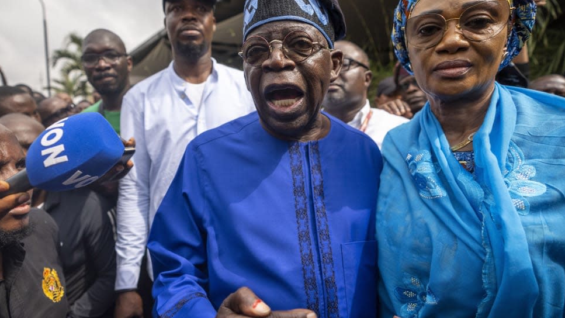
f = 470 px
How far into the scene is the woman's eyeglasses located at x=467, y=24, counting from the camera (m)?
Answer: It's about 0.673 meters away.
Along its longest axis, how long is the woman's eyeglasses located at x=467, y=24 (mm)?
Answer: close to 154 millimeters
